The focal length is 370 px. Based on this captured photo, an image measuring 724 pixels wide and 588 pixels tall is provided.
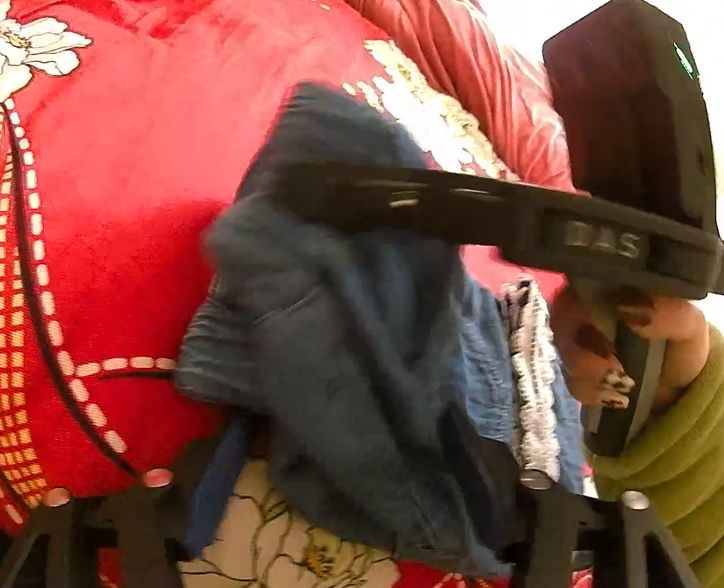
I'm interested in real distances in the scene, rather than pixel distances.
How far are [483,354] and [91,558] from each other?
209 millimetres

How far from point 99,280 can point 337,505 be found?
0.106 meters

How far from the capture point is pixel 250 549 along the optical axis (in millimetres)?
92

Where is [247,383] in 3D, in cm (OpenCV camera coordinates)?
(-3.3, 2.5, 9.9)

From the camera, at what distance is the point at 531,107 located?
23.78 inches

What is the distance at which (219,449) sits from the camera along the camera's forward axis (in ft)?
0.276

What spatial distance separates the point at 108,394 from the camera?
82 mm

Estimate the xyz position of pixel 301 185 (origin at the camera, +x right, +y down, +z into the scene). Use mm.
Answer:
(-16, -30, 98)

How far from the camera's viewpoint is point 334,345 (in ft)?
0.315

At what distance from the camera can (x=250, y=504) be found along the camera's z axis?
9.8 centimetres

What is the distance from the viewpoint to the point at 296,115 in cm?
10.7

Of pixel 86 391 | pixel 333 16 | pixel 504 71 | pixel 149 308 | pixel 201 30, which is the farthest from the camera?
pixel 504 71

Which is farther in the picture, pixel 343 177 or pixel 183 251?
pixel 183 251

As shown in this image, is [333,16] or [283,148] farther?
[333,16]

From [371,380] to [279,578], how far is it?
78 millimetres

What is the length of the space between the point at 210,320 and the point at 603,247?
105mm

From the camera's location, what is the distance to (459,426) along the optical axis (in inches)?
3.89

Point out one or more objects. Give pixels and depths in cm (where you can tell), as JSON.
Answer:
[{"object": "red floral bedspread", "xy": [125, 147], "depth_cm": 11.6}, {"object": "blue denim pants", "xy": [345, 355], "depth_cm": 9.7}, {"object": "green sleeve", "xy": [700, 473]}, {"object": "white lace hem", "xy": [532, 379]}, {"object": "rust-red quilt", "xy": [452, 46], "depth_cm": 54.9}]
